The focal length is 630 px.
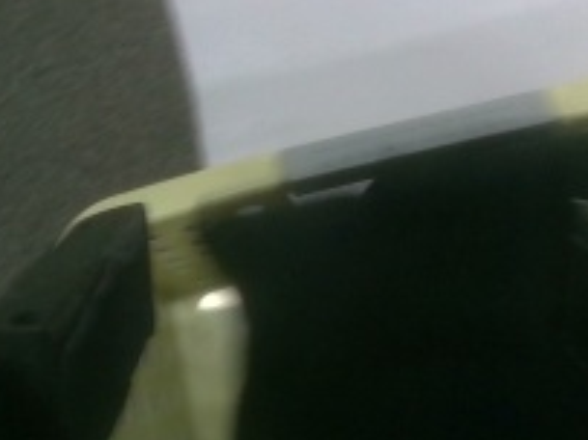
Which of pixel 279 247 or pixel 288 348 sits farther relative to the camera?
pixel 288 348

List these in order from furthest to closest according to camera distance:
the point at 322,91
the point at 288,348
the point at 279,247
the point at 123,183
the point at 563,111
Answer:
the point at 123,183 > the point at 322,91 > the point at 288,348 > the point at 279,247 > the point at 563,111

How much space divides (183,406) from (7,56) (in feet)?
3.287

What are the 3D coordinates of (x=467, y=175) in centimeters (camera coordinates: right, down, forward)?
(5.3, -1.4, 19.0)

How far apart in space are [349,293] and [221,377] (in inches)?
2.79

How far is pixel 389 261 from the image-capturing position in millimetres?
207

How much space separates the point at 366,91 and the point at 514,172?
0.097m

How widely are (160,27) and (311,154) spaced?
965mm

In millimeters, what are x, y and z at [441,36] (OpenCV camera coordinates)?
(65, -81, 273)

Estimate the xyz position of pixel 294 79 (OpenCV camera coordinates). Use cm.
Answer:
(0.0, -6.2, 27.4)

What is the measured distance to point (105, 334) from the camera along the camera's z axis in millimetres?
81

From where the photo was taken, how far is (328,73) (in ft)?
0.897

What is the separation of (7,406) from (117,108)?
102.7 centimetres

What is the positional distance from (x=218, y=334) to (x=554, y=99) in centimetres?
15.1

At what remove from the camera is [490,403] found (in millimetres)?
219

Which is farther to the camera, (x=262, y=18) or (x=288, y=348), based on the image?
(x=262, y=18)

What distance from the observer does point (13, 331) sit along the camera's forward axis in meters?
0.068

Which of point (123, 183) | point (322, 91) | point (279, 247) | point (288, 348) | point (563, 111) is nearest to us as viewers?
point (563, 111)

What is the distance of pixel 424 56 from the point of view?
0.272 metres

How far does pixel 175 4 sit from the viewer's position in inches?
11.18

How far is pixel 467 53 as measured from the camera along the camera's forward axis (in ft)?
0.889

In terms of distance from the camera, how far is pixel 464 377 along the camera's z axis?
221 mm

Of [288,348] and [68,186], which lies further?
[68,186]
